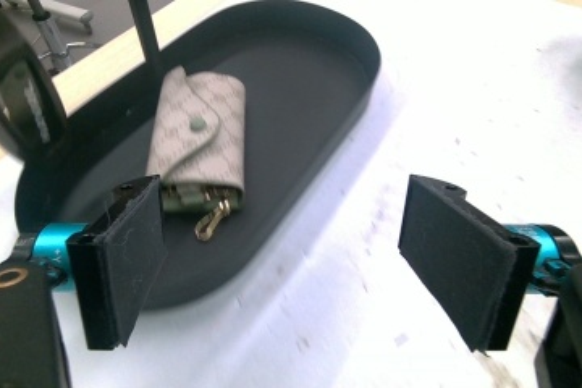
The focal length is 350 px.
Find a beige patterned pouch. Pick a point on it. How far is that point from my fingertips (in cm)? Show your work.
Where the fingertips would meet: at (282, 217), depth ≈ 11.4 cm
Beige patterned pouch: at (198, 133), depth ≈ 22.2 cm
Ahead = object depth - fingertip depth = 22.2 - 11.4 = 10.8 cm
Right of the fingertips ≈ -4.4 cm
Down from the fingertips ≈ -4.6 cm
Distance = √(ahead² + right² + down²) = √(10.8² + (-4.4)² + (-4.6)²) = 12.5 cm
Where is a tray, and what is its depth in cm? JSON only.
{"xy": [301, 54], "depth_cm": 32.0}
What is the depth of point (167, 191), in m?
0.220
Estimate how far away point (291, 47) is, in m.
0.325
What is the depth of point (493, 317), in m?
0.072
